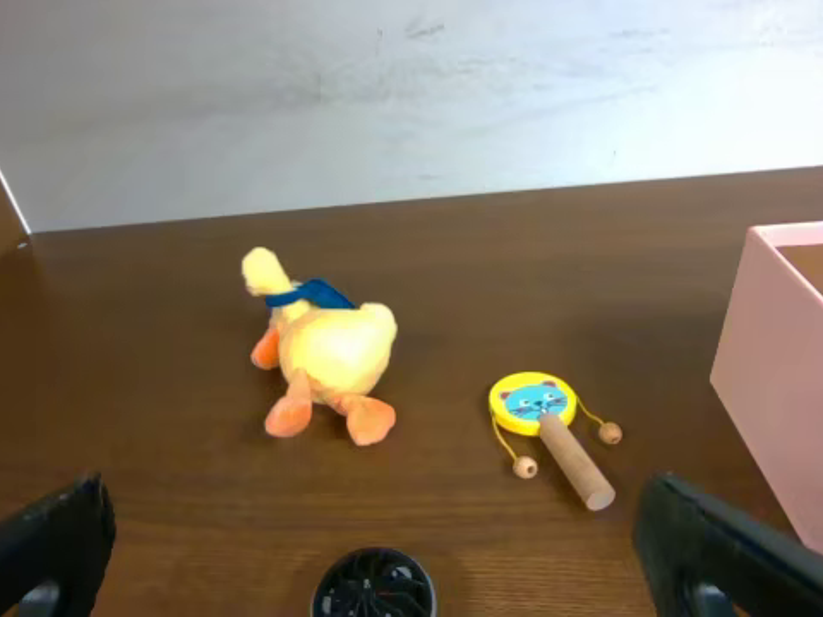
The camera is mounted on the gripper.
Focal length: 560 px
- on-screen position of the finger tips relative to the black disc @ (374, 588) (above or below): Above.
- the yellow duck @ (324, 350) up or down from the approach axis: Down.
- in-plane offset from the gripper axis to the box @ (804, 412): Right by 18.6 cm, then down by 7.3 cm.
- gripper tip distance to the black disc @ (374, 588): 16.2 cm.
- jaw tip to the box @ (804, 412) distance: 23.6 cm.
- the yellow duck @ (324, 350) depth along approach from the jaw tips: 21.8 cm.
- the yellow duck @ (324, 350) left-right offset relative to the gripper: Left by 3.2 cm.
